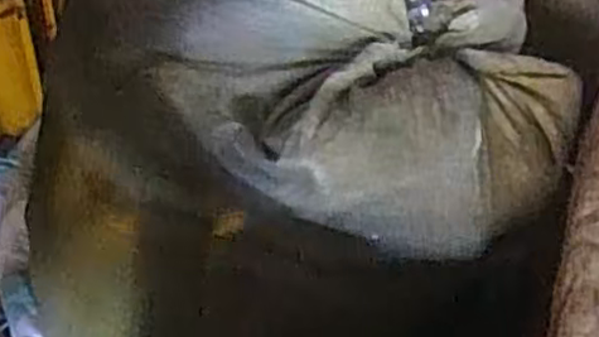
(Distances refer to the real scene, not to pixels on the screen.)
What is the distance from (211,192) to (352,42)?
0.24m

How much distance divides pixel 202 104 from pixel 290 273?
0.694 ft

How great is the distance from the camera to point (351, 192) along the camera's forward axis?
2.582ft

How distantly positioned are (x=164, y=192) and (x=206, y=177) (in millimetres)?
59

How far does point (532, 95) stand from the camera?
102.3cm

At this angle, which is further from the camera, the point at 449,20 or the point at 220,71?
the point at 449,20

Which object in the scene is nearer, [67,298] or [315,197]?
[315,197]

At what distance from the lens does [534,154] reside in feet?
3.29

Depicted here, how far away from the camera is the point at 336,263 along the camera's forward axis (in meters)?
0.88

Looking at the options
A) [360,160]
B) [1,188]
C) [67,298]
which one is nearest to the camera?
[360,160]

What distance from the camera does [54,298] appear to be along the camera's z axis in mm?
1022

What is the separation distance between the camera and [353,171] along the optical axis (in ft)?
2.57

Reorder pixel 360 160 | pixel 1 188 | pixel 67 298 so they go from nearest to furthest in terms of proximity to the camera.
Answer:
pixel 360 160 → pixel 67 298 → pixel 1 188

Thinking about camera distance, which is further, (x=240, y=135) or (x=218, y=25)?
(x=218, y=25)

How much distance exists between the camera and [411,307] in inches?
37.68

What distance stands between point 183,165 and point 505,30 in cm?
48.2

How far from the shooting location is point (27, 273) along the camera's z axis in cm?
109.5

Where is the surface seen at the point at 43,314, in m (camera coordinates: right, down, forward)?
(-0.327, 0.187, 1.045)

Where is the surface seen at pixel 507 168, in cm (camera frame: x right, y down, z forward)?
(24.7, 0.0, 98.5)

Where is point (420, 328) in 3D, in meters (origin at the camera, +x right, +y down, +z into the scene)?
(0.141, 0.186, 0.965)

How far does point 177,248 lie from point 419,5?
0.40 metres

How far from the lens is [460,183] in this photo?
879 mm

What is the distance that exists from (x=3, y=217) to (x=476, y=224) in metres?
0.69
